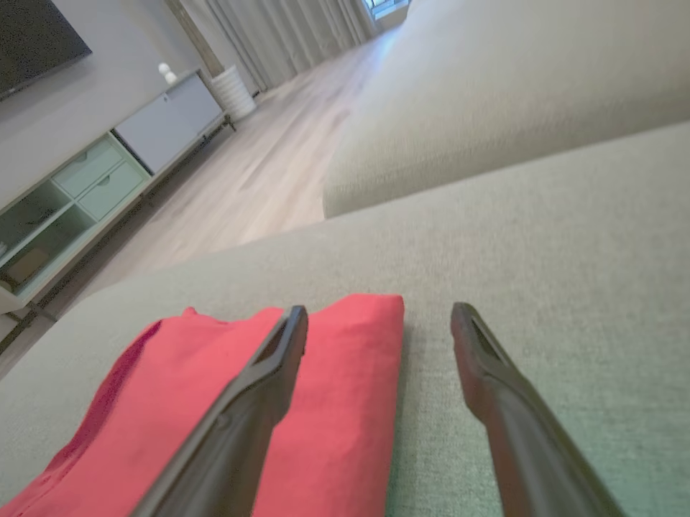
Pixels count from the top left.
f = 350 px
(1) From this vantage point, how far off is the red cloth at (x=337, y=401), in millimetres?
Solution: 137
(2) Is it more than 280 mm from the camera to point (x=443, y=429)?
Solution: no
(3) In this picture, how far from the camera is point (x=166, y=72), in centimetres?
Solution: 273.6
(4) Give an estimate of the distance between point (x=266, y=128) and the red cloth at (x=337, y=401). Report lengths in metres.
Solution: 2.614
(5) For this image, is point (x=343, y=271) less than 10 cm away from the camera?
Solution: no
